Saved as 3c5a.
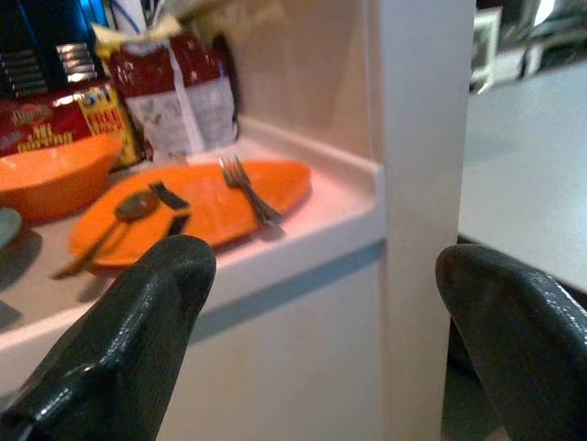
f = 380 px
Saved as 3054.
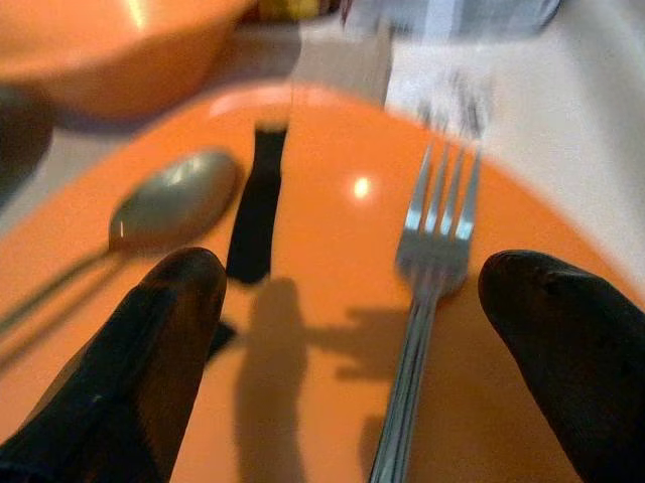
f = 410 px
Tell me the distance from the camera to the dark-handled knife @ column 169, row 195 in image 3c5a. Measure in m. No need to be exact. 0.41m
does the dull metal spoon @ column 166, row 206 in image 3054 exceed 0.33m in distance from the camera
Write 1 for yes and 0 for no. 0
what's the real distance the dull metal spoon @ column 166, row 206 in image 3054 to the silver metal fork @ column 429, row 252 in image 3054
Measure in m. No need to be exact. 0.10m
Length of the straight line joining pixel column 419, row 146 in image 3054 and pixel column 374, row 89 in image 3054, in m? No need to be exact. 0.09m
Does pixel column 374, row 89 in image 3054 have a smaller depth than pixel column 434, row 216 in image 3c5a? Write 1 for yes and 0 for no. 1
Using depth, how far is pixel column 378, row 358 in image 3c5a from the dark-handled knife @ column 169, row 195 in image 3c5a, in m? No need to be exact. 0.31m
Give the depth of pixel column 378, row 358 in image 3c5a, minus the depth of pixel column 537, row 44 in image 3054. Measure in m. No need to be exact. 0.19m
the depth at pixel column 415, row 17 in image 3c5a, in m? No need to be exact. 0.28m
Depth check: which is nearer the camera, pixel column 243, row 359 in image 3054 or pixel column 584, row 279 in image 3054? pixel column 584, row 279 in image 3054
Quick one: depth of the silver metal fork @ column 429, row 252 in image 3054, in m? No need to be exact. 0.14m
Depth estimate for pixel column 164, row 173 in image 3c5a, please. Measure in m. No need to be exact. 0.45m
